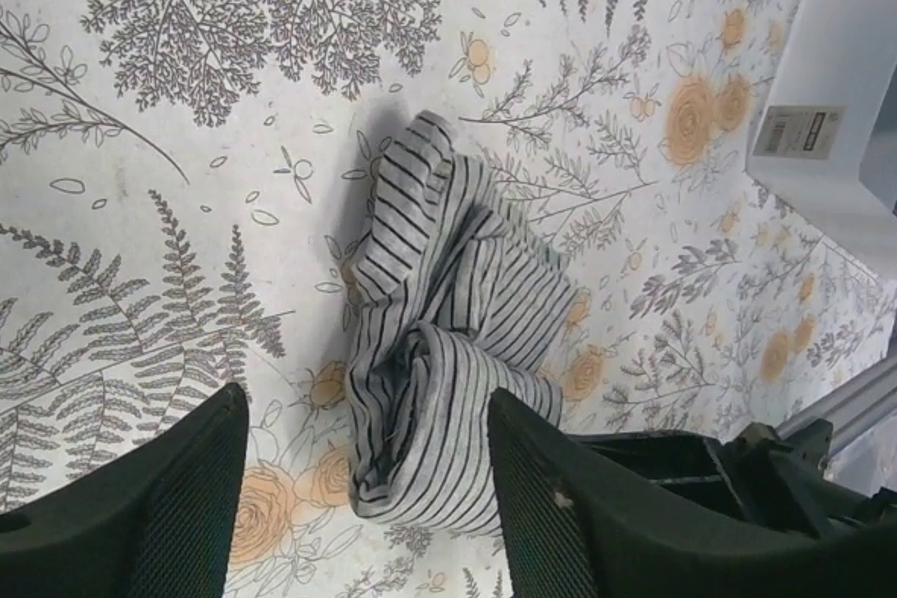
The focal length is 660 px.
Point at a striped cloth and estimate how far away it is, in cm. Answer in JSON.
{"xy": [459, 276], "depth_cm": 23.6}
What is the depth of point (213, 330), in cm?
21.1
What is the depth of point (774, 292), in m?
0.440
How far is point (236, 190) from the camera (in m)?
0.204
